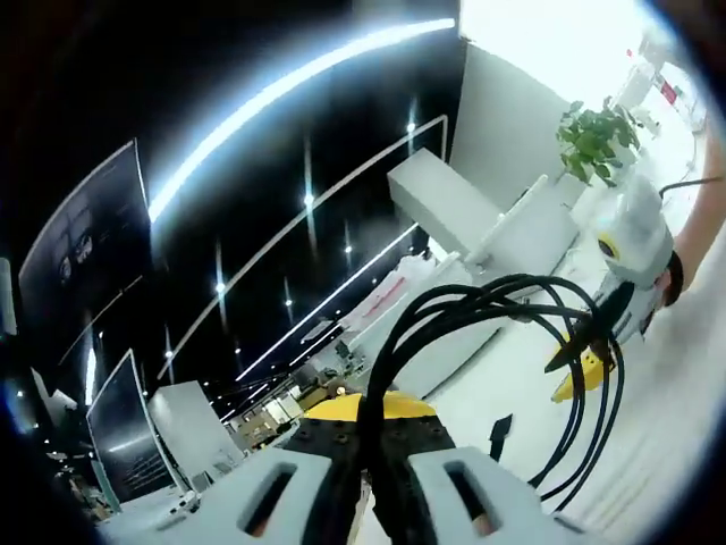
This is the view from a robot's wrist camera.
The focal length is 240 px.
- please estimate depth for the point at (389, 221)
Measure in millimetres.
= 4615
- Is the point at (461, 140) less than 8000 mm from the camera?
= yes
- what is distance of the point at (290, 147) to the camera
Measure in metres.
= 2.142
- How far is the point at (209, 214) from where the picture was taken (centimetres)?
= 207.2
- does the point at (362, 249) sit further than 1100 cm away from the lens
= no
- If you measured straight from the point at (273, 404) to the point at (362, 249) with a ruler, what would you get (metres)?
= 3.737
